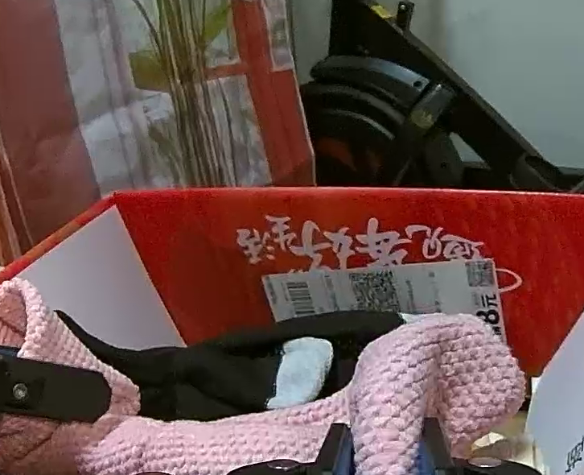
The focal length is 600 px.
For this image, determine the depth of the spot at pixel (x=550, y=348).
27.4 centimetres

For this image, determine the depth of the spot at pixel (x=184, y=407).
22.8 centimetres

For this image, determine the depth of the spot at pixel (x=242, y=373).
23.5 centimetres

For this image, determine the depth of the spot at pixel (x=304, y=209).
30.7 centimetres

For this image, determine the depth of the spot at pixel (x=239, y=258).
33.9 centimetres

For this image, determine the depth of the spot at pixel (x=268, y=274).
33.3 centimetres

